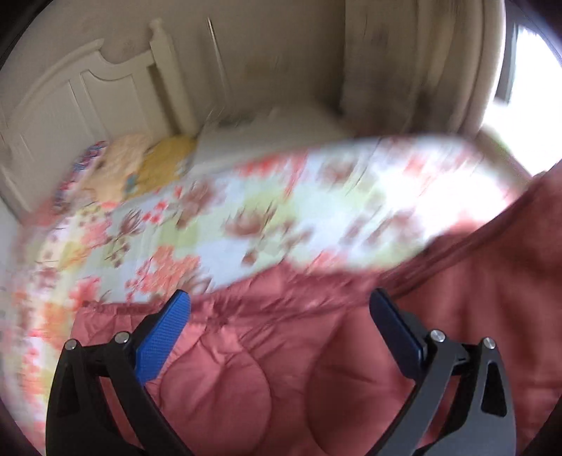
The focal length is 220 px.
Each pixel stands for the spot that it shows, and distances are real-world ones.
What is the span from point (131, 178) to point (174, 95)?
0.377 m

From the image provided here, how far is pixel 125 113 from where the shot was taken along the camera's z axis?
65.5cm

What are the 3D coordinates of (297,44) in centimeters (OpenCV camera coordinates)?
(7.3, -75.1, 63.4)

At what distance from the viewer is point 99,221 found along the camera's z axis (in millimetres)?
283

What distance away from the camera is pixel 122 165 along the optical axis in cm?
60.8

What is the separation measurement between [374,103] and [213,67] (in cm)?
62.5

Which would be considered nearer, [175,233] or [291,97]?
[175,233]

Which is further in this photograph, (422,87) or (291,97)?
(291,97)

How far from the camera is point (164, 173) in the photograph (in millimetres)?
641

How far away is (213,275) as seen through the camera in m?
0.208

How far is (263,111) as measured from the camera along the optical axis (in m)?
0.796

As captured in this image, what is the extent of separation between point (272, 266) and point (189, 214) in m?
0.138

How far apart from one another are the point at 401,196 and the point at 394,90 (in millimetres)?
520

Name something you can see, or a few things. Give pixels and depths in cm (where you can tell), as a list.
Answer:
- dusty-pink quilted puffer jacket (281, 368)
- turned post (173, 79): 61.7 cm

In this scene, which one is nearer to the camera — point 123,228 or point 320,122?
point 123,228

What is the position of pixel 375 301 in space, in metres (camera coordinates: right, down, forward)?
(0.049, 0.036, 0.099)

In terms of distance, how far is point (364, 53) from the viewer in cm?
47.1

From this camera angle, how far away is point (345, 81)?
1.968 feet
